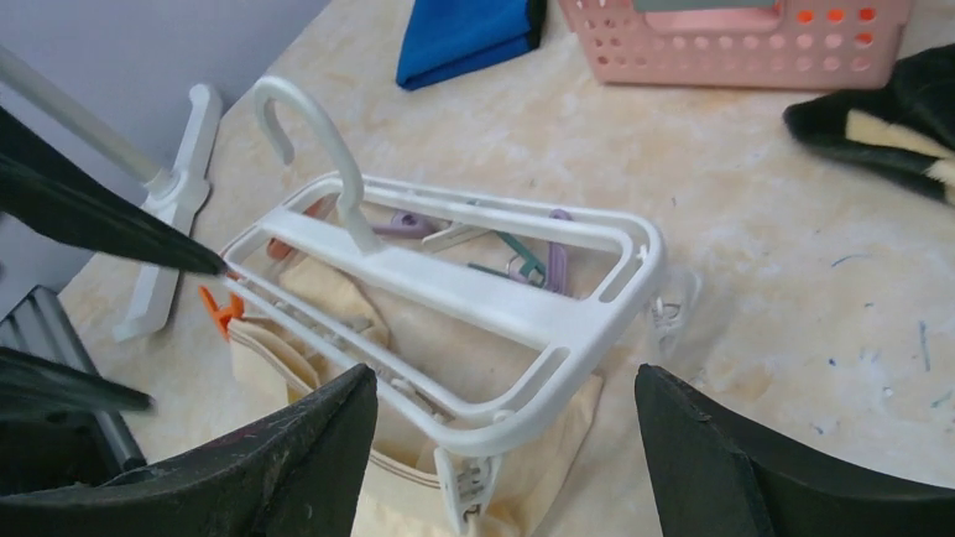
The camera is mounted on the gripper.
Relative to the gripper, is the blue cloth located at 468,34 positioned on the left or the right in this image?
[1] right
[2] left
[2] left
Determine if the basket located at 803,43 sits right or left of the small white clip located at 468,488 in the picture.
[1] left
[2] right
[2] right
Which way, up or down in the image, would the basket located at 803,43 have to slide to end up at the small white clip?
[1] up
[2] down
[2] down
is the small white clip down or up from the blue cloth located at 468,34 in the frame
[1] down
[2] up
[1] down
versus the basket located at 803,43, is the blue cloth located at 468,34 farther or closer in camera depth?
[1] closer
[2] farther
[2] farther
